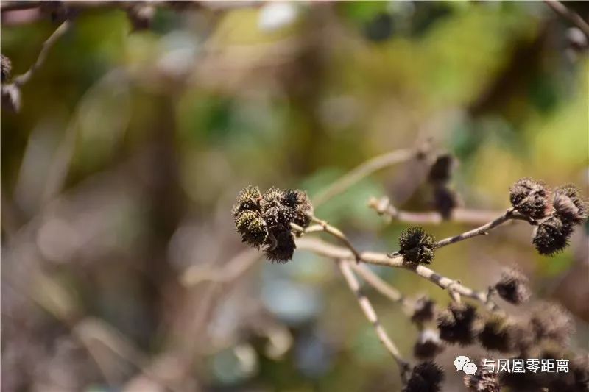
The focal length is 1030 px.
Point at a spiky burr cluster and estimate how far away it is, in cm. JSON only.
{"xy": [271, 219], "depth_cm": 24.9}
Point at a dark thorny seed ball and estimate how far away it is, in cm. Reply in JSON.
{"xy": [551, 323], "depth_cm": 27.0}
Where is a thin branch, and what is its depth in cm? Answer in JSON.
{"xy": [392, 262], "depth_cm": 26.2}
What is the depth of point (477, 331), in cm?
26.4
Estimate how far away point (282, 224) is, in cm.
25.0
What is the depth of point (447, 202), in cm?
33.4
